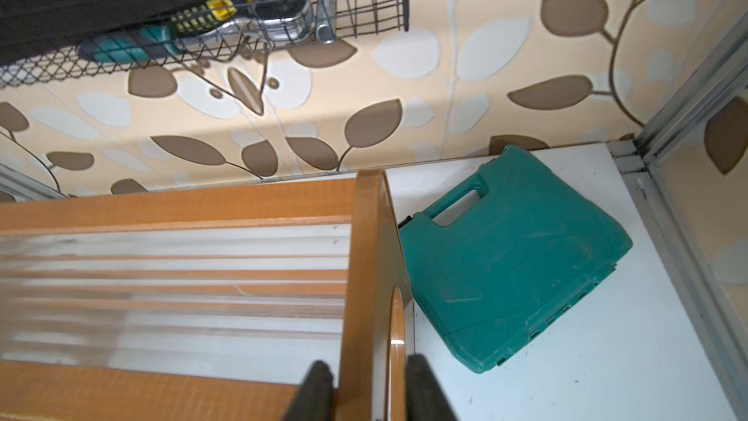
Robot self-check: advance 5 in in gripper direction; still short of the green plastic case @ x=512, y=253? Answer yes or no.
Yes

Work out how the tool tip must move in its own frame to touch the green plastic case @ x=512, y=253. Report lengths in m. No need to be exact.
It's 0.18 m to the right, 0.10 m down and 0.22 m forward in the gripper's frame.

